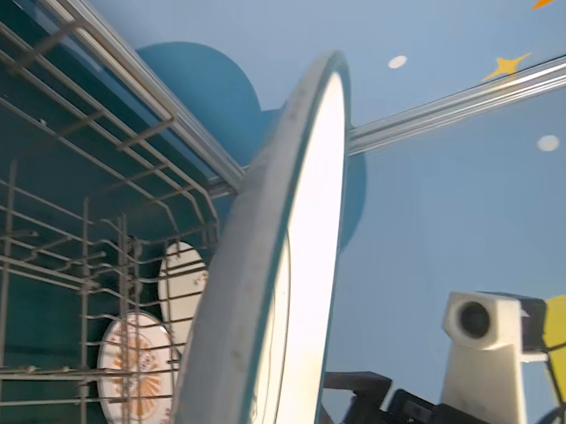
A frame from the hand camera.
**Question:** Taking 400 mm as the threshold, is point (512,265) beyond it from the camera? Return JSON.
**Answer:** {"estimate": true}

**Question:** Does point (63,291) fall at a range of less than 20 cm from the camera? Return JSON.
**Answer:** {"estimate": false}

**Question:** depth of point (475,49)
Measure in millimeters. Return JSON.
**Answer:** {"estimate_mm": 768}

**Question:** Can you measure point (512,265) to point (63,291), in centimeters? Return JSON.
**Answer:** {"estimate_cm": 70.1}

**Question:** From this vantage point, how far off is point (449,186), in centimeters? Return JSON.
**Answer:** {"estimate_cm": 85.3}

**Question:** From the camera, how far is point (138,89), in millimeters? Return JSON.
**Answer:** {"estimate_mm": 587}

